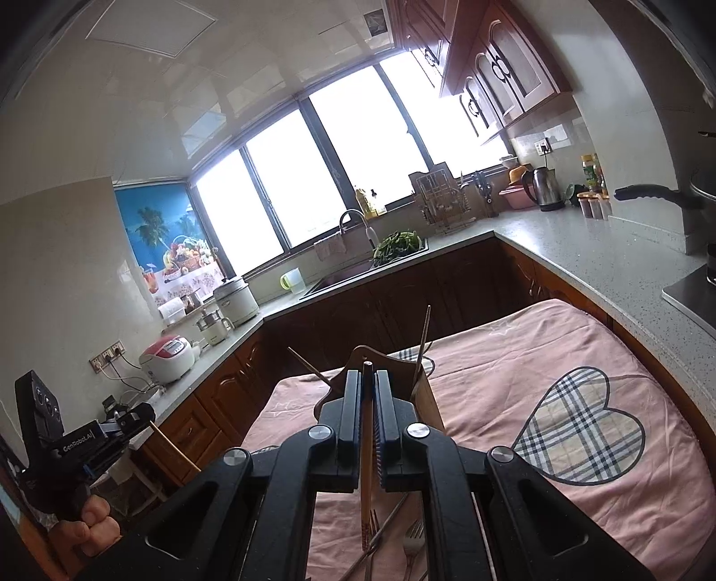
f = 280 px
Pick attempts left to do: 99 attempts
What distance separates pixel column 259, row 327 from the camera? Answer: 1.59 metres.
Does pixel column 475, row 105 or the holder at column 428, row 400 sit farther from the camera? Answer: Pixel column 475, row 105.
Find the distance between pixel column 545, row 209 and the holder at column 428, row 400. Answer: 1.29 metres.
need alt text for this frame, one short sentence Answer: A gripper holds a wooden stick over a cloth-covered surface in a kitchen with wide windows.
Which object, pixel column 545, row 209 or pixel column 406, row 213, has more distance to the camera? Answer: Pixel column 406, row 213.
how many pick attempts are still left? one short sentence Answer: There are 99 attempts left.
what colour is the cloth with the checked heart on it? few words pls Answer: Light pink
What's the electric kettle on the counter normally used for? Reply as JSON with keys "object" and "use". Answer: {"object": "electric kettle", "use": "boiling water"}
